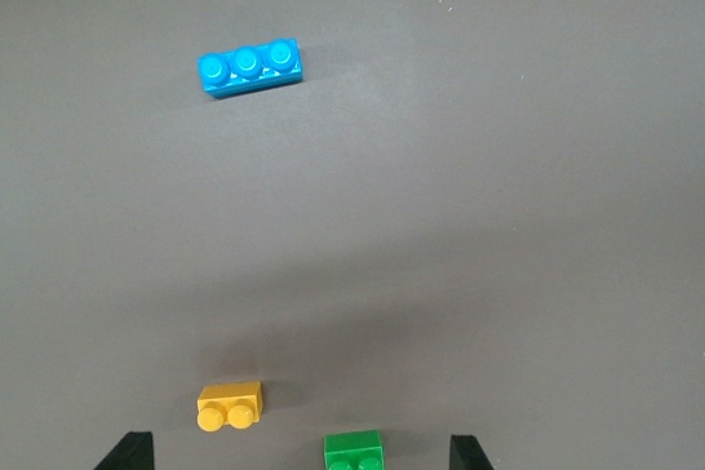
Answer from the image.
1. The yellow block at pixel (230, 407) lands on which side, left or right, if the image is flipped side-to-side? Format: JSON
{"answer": "right"}
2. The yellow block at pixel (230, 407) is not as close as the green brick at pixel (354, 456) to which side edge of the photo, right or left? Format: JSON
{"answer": "right"}
